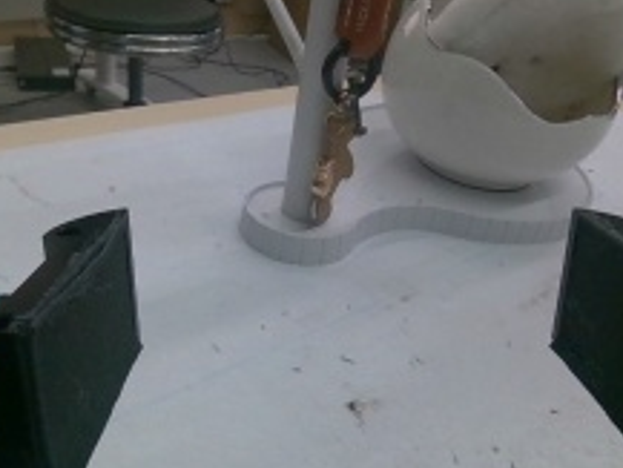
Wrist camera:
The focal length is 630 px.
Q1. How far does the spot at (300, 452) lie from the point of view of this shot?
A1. 0.208 metres

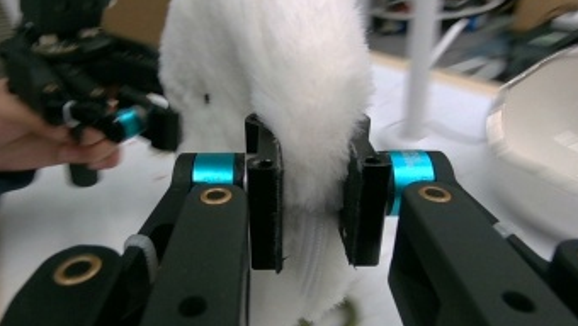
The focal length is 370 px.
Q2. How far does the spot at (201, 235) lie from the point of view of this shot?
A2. 0.062 metres

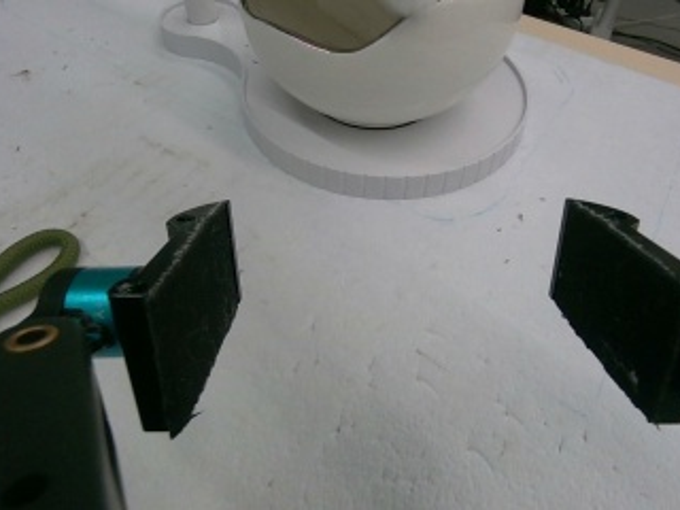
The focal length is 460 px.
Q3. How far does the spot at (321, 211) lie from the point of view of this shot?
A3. 0.226 metres

